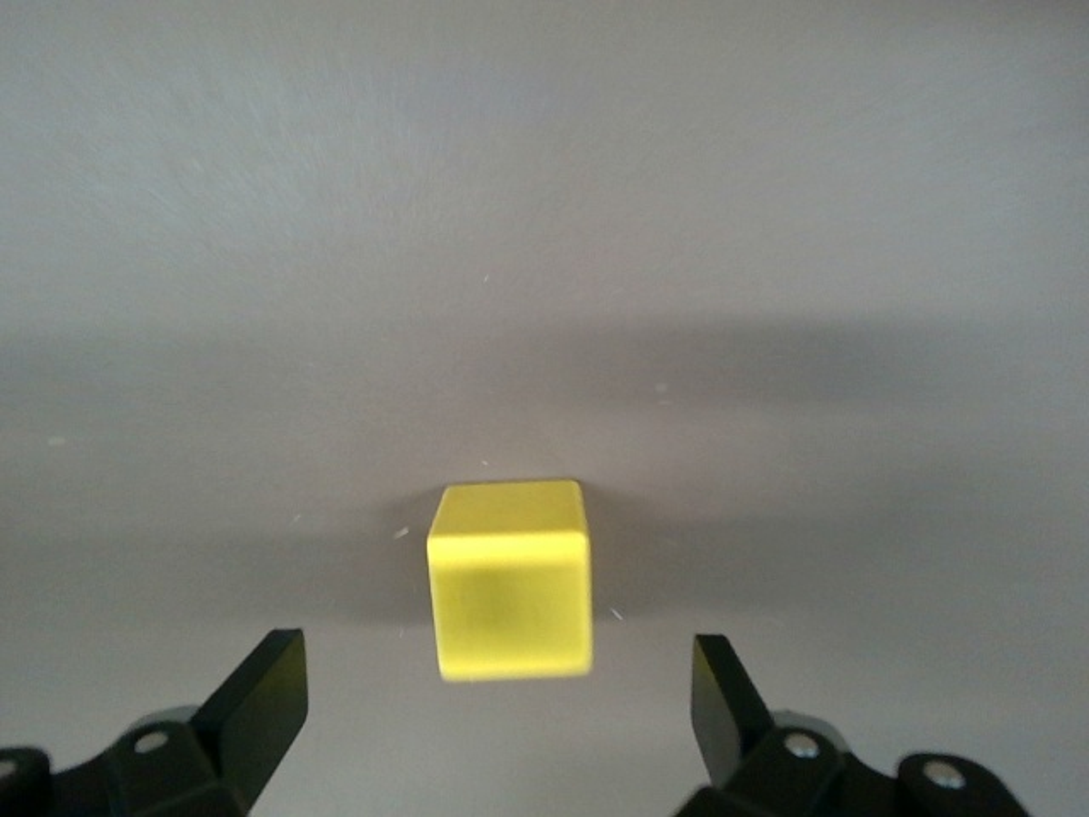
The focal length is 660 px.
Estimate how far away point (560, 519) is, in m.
0.215
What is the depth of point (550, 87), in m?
0.219
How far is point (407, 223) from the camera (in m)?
0.228
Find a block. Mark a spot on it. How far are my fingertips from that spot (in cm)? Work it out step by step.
Where the fingertips would meet: pixel (505, 651), depth ~ 16.4 cm
Block: pixel (507, 543), depth ~ 20.1 cm
Ahead = object depth - fingertip depth = 20.1 - 16.4 = 3.7 cm
Right of the fingertips ~ -0.2 cm
Down from the fingertips ~ -1.9 cm
Total distance = sqrt(ahead**2 + right**2 + down**2) = sqrt(3.7**2 + (-0.2)**2 + (-1.9)**2) = 4.2 cm
